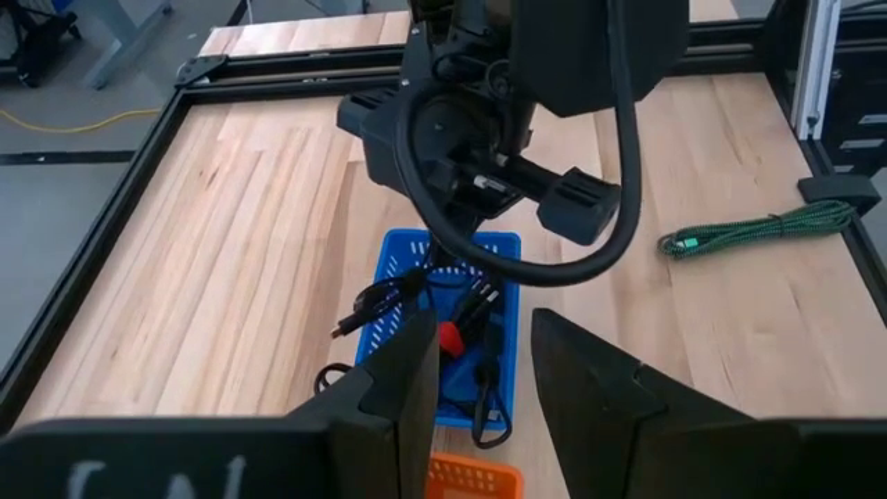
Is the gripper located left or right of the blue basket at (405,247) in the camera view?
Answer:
Right.
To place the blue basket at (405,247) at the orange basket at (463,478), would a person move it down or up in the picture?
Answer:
Down.
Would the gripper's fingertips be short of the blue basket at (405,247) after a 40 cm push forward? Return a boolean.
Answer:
False
